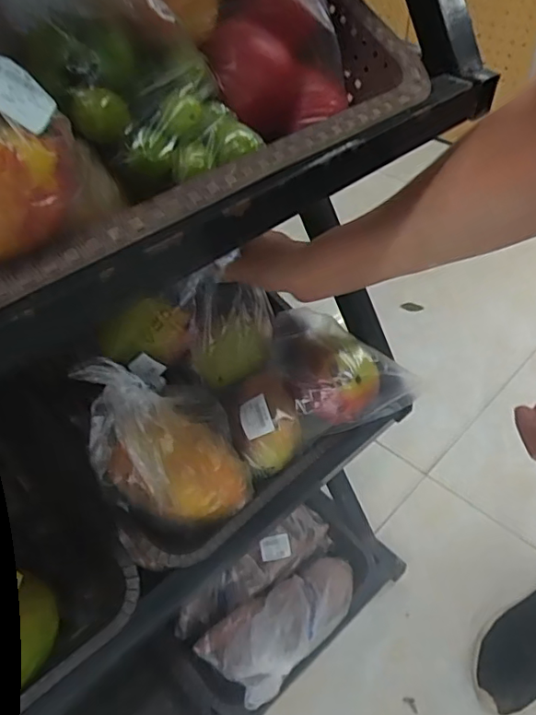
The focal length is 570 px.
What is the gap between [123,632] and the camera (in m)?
0.461

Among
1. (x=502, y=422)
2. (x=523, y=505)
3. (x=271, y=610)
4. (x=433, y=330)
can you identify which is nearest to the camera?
(x=271, y=610)

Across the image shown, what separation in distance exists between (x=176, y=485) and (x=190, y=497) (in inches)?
0.70

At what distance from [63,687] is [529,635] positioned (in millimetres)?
577

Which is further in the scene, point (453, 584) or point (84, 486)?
point (453, 584)

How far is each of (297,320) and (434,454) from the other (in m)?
0.485

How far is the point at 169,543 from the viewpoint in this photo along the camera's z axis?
1.790ft

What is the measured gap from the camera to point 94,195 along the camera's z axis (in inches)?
10.27

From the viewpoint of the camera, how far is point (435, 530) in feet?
2.953

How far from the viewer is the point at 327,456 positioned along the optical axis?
57.1cm

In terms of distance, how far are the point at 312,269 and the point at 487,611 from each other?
0.594 metres

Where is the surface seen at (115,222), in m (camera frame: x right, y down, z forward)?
(-0.069, -0.061, 0.259)

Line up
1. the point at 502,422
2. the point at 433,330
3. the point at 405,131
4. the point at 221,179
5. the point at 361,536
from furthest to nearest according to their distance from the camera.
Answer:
the point at 433,330 > the point at 502,422 > the point at 361,536 > the point at 405,131 > the point at 221,179

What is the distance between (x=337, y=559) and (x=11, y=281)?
0.687 meters

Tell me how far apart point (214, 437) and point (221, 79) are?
0.297 m

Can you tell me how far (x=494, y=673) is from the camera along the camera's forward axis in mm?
727

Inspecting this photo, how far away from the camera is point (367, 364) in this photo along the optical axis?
58.9 centimetres

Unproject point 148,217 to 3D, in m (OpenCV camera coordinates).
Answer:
(-0.055, -0.064, 0.264)

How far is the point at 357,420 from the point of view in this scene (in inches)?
22.51

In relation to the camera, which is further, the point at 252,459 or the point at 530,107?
the point at 252,459

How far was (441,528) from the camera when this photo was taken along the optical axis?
901mm

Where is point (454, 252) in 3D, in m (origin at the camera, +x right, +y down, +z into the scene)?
(0.142, -0.080, 0.438)

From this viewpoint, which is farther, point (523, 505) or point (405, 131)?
point (523, 505)
